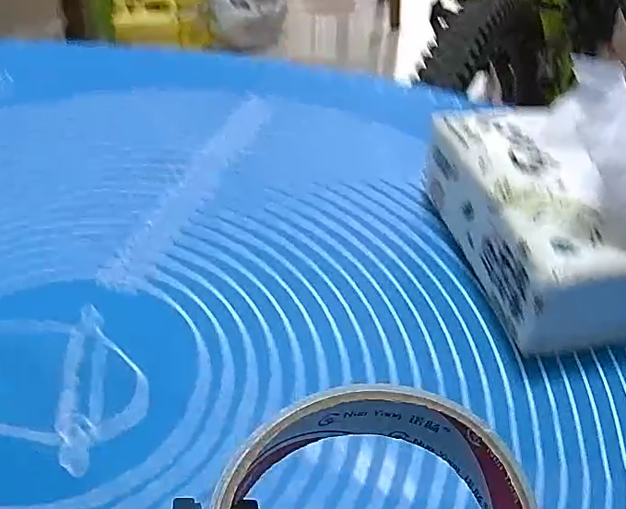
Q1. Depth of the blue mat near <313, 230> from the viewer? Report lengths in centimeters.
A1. 36.5 cm

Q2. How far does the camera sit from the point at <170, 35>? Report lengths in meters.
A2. 1.450 m

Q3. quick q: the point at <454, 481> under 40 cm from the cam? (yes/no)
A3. Yes

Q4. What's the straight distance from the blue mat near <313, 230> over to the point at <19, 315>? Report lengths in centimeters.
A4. 15.6 cm

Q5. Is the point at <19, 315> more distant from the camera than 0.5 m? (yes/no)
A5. No

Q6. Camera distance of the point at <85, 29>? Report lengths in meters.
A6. 1.267 m

